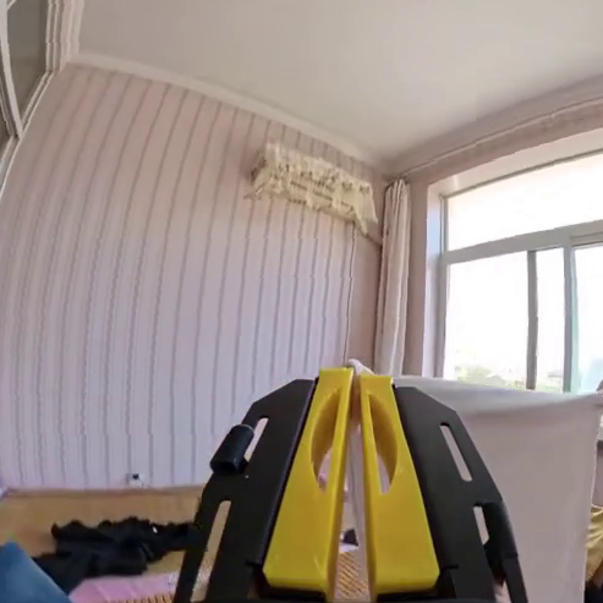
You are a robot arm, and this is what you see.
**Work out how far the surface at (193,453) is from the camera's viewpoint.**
The depth is 2106mm.

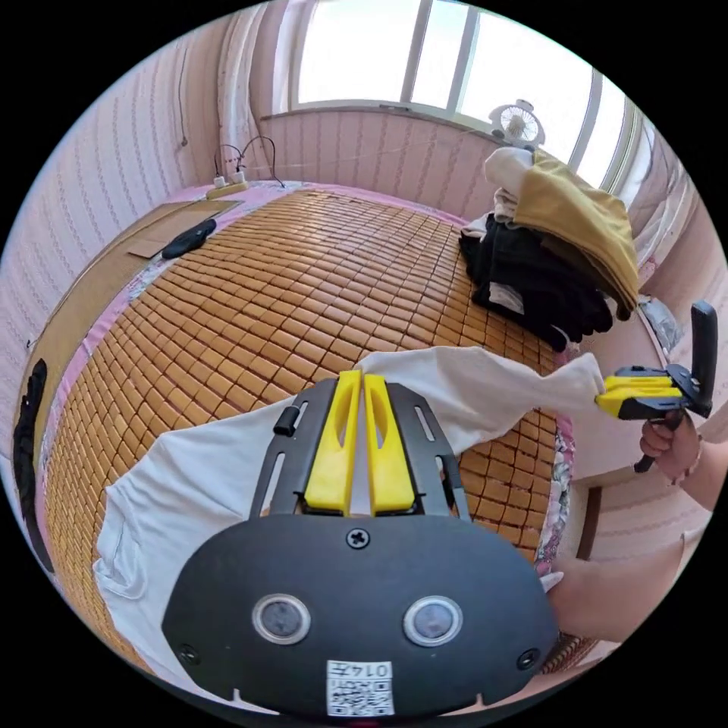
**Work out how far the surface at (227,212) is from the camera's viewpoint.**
The depth is 496mm.

